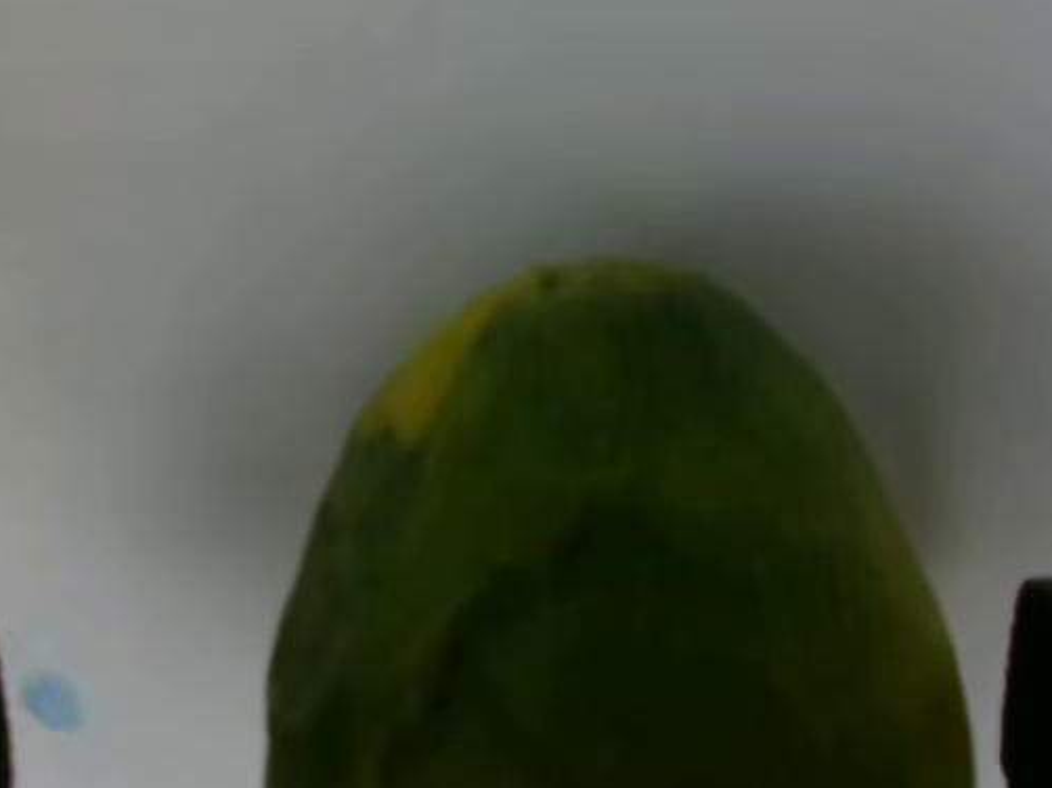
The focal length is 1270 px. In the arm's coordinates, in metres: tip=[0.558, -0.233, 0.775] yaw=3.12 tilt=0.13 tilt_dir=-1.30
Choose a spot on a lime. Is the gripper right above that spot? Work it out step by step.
Lime: pixel (610, 558)
Where the gripper would land: (494, 650)
Error right in the picture ≈ 0.009 m
Error up in the picture ≈ 0.016 m
Picture right, in the arm's axes = (cos(yaw), sin(yaw)) = (cos(3.12), sin(3.12)) = (-1.000, 0.022)
Picture up, in the arm's axes = (-sin(yaw), cos(yaw)) = (-0.022, -1.000)
Move = error right × picture right + error up × picture up = 0.009 × (-1.000, 0.022) + 0.016 × (-0.022, -1.000) = (-0.009, -0.016) m
Goal = tip + move = (0.558, -0.233) + (-0.009, -0.016) = (0.549, -0.249) m
Distance to move = √((-0.009)² + (-0.016)²) = 0.018 m
Lined up (within 0.02 m)? 0.018 < 0.02, so yes
